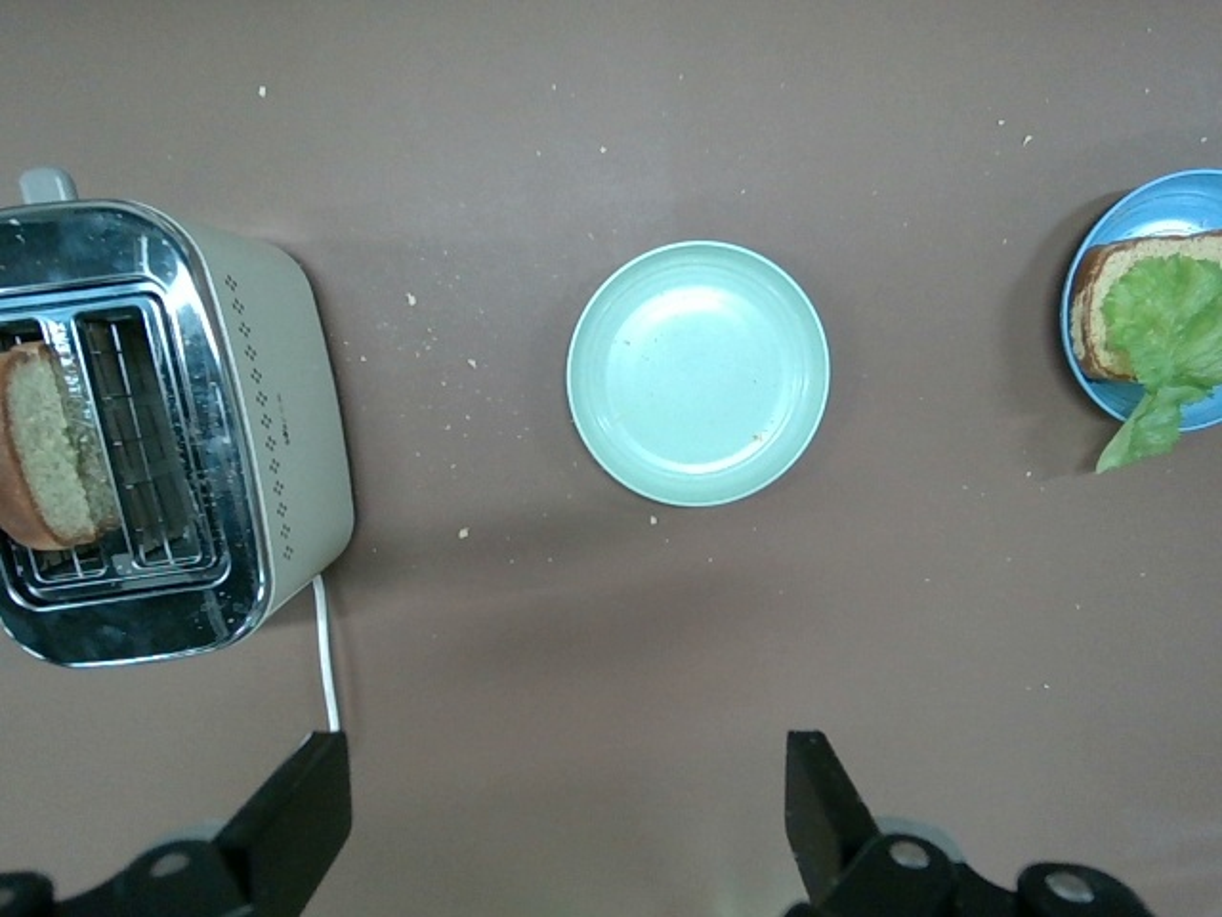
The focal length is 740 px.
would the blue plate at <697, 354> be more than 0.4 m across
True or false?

false

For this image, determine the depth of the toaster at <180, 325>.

I'd say 37.9 cm.

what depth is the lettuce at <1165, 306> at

54.1 cm or so.

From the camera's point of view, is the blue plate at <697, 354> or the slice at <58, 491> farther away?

My answer is the blue plate.

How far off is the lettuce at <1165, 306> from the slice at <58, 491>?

roughly 71.8 cm

